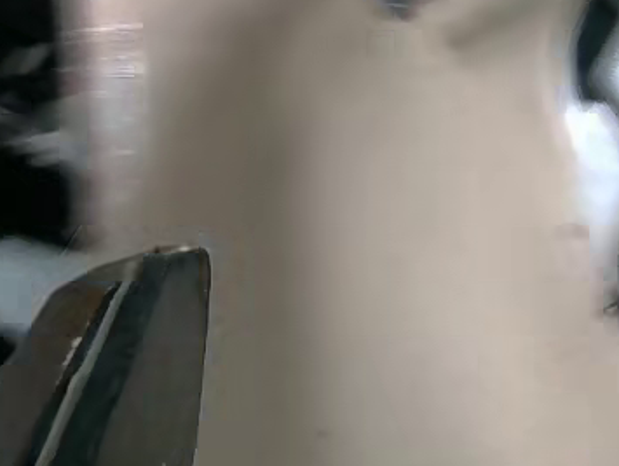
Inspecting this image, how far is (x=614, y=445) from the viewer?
13.8 cm

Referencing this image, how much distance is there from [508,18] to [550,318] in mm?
97

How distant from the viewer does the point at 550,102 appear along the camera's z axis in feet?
0.60

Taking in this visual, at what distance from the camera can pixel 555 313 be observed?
0.16 metres

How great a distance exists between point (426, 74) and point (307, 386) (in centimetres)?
10.0

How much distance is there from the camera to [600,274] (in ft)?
0.51

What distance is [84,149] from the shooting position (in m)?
0.27

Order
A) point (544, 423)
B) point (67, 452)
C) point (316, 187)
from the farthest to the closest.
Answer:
point (316, 187), point (544, 423), point (67, 452)

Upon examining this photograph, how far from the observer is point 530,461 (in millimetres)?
146

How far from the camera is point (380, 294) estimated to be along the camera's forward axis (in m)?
0.18

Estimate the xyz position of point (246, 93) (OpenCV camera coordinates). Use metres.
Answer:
(-0.022, -0.049, 0.239)

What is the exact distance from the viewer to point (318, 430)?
172 mm

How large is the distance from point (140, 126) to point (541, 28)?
0.486 ft

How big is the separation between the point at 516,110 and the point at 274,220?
78mm

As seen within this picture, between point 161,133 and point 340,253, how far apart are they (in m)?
0.10

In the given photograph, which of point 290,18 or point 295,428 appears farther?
point 290,18

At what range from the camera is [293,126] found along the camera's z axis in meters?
0.22

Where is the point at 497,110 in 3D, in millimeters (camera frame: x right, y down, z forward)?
(54, -35, 189)

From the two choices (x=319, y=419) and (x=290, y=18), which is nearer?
(x=319, y=419)

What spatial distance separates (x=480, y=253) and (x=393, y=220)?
2.8cm

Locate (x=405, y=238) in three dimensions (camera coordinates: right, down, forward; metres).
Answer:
(0.026, 0.001, 0.185)

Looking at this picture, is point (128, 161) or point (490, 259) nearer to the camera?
point (490, 259)

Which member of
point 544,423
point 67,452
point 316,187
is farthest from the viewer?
point 316,187
